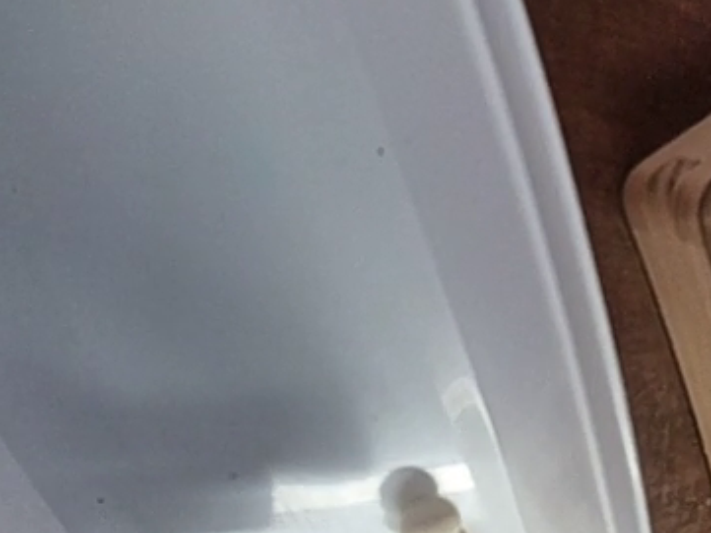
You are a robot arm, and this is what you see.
what is distance of point (x=192, y=419) to the camera
Reply in plain English.

Estimated at 0.103 m.

So how far away from us is point (x=274, y=522) in this picture? Reply in plain English.

Its depth is about 0.111 m.

Quick one: depth of point (x=619, y=335)? Reply in plain English.

It's 0.127 m away.

does point (x=487, y=402) exceed 0.053 m in distance from the camera
Reply YES or NO.

YES

From point (x=560, y=113), how far is point (x=79, y=414)? Reply in plain English.

~0.096 m

Quick one: depth of point (x=79, y=414)? Reply in plain English.

The camera is 0.098 m from point (x=79, y=414).

Give me the range from the camera to point (x=560, y=113). Reply in plain English.

Around 0.113 m.

